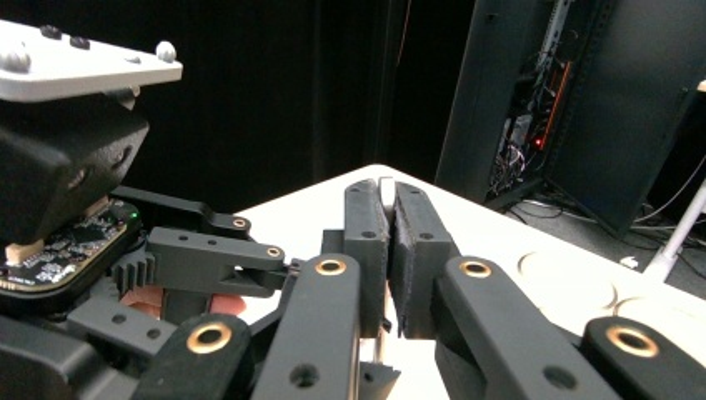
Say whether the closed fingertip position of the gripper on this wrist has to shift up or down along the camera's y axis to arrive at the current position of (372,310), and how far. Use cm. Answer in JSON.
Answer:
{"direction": "down", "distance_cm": 1.9}

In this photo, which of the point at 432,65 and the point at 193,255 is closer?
the point at 193,255

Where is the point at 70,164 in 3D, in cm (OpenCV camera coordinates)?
(-7.8, -1.0, 10.0)

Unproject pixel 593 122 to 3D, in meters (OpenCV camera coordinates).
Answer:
(1.060, -0.340, 1.577)

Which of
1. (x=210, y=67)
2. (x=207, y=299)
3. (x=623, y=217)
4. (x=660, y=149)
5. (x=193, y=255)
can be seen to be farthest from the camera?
(x=623, y=217)

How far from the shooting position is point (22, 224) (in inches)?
3.81

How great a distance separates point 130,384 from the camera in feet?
0.282

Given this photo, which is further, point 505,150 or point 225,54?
point 505,150

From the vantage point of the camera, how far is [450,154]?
60.36 inches

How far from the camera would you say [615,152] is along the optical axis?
1453mm

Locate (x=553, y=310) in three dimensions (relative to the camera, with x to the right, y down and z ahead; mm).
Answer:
(129, 71, 231)

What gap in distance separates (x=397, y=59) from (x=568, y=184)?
1040 millimetres

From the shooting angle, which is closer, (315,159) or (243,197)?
(243,197)

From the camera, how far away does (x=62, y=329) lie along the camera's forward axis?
9.6 centimetres

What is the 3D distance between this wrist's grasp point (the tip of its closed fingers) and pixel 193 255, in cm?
7.0

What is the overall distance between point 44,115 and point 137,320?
6.5 centimetres

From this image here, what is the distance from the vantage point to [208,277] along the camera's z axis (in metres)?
0.137

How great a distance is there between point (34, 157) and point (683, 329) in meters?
0.502

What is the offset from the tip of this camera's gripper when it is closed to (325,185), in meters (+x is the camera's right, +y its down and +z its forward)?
(-0.053, -0.030, 0.492)

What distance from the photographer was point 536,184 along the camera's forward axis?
1871 mm

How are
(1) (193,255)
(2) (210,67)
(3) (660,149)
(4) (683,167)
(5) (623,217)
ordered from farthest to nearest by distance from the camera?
(4) (683,167) → (5) (623,217) → (3) (660,149) → (2) (210,67) → (1) (193,255)

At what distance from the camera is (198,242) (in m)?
0.132

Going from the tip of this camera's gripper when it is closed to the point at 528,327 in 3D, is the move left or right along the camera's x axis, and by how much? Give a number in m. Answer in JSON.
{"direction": "right", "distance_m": 0.019}

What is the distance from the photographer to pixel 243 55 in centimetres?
115.6

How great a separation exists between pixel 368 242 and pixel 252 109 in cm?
125.8

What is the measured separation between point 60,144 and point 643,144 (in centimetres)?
168.7

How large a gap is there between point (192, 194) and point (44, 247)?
121.4 centimetres
